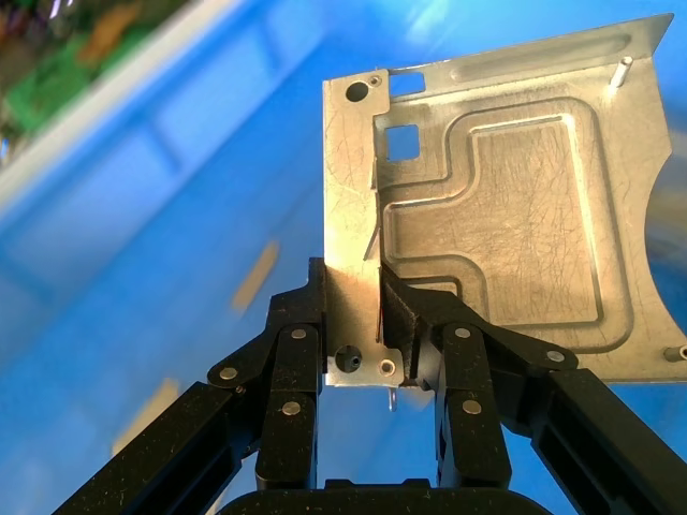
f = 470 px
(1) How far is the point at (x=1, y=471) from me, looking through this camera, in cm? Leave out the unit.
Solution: 23.1
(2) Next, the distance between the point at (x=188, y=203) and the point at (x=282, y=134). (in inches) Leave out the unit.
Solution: 3.3
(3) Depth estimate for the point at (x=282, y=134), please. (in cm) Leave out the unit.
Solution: 33.6
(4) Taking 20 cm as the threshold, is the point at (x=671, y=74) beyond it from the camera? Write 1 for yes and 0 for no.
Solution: 1
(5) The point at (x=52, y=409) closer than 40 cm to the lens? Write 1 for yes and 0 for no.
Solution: 1
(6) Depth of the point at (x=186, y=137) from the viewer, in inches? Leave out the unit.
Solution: 12.5
